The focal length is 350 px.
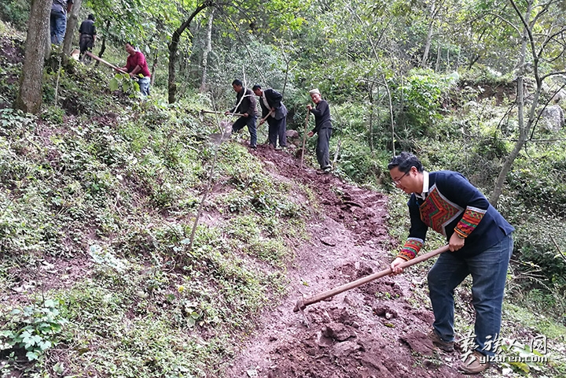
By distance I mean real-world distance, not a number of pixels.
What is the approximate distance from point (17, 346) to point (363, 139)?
11.5 metres

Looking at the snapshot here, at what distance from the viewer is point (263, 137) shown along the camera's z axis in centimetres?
1160

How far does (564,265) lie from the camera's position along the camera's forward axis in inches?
256

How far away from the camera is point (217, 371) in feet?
9.52

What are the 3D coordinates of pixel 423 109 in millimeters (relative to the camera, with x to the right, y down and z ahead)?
(4620, -2627, 11625)

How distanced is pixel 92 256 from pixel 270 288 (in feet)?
6.23

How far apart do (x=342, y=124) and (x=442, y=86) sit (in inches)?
143

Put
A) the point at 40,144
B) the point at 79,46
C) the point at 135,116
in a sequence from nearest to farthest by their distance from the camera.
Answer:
the point at 40,144 < the point at 135,116 < the point at 79,46

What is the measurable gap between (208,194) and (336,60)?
8.38 m

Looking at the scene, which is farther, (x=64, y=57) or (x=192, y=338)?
(x=64, y=57)

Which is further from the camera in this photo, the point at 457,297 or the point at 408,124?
the point at 408,124

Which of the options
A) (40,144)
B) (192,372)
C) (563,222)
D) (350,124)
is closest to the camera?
(192,372)

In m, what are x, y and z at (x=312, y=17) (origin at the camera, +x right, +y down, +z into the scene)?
(1.13, -6.53, 13.49)

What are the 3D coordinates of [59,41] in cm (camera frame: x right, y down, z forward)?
(-583, -384, 920)

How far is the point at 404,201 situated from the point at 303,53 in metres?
9.87

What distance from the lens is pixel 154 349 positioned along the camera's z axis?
2730 mm

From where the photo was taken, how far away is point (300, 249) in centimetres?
527

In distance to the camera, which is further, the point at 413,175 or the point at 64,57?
the point at 64,57

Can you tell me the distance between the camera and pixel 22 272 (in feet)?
9.91

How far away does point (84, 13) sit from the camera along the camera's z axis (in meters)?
13.3

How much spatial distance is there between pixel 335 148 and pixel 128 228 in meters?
8.64

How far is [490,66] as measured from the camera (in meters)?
16.0

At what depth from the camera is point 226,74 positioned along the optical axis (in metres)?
13.5
